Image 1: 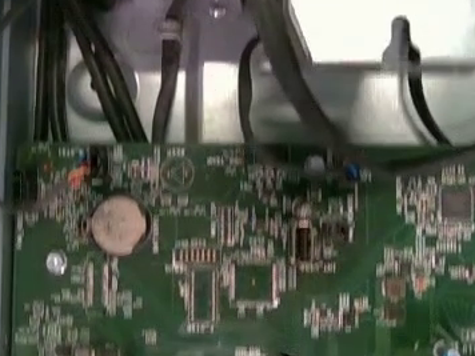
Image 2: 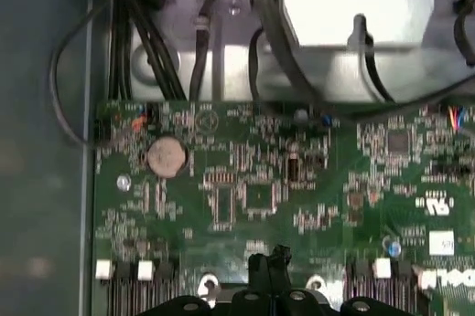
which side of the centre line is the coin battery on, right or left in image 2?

left

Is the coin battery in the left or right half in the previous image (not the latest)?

left

